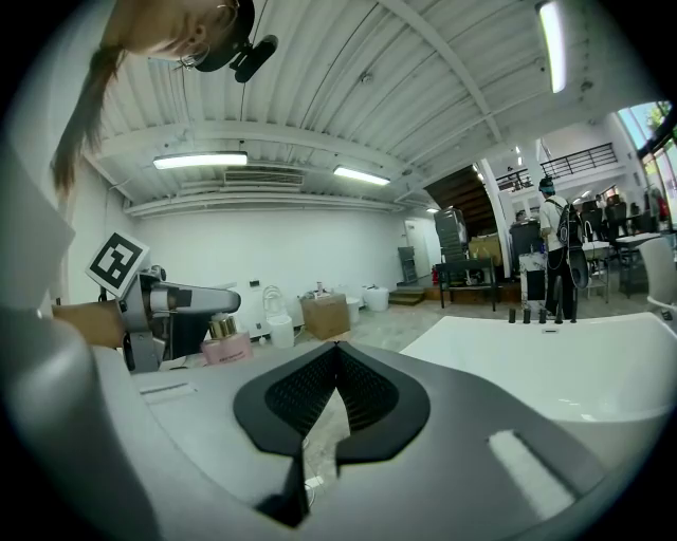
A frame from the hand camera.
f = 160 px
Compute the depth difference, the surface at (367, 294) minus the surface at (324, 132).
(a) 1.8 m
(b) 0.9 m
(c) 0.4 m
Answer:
(a)
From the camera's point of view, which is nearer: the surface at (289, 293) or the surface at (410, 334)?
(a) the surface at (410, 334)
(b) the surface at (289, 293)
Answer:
(a)
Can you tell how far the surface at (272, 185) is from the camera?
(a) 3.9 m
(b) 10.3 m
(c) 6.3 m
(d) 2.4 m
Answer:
(d)
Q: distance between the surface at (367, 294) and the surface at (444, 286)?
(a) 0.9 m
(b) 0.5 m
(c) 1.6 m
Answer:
(c)
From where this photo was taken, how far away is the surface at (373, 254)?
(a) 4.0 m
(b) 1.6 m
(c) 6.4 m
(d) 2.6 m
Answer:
(a)
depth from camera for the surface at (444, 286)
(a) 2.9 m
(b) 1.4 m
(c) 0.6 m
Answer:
(a)
